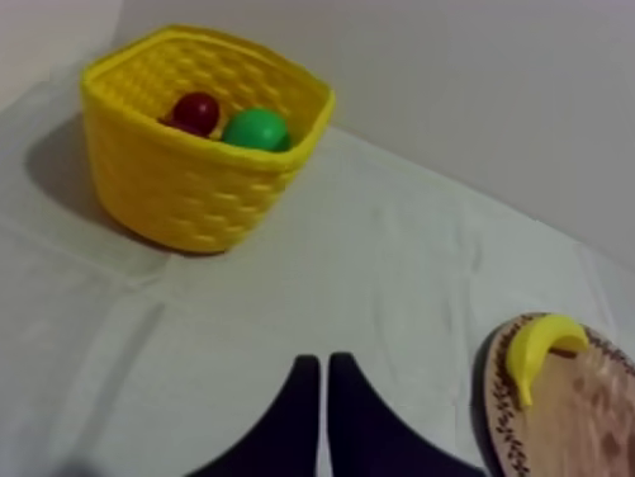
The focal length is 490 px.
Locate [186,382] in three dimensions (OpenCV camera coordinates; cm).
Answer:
(-8.1, 8.9, 28.9)

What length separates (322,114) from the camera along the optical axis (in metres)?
0.40

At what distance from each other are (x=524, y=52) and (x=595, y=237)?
1.055 ft

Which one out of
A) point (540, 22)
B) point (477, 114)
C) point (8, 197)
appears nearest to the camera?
point (8, 197)

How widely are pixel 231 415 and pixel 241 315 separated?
8.6 centimetres

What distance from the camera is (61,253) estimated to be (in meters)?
0.32

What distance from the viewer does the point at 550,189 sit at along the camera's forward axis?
2.179 feet

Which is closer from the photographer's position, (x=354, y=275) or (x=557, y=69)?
(x=354, y=275)

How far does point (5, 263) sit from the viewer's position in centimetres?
29.5

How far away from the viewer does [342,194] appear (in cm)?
53.8

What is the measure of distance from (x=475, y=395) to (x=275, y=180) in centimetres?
23.2

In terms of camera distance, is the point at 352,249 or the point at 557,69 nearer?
the point at 352,249

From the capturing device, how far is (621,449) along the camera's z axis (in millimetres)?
367

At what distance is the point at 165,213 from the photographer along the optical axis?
339mm

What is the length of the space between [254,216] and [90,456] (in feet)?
0.68

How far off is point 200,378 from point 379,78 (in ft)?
1.53

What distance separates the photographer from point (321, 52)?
0.61 meters

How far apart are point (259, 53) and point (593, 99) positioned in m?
0.46

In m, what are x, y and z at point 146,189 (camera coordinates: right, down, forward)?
(-0.119, -0.034, 0.327)

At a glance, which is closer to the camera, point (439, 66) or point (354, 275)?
point (354, 275)

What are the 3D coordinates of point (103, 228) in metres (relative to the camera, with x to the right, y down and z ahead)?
(-0.168, -0.008, 0.360)

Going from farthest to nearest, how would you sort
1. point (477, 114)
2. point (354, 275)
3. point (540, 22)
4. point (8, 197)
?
1. point (477, 114)
2. point (540, 22)
3. point (354, 275)
4. point (8, 197)

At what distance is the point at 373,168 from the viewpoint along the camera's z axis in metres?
0.62
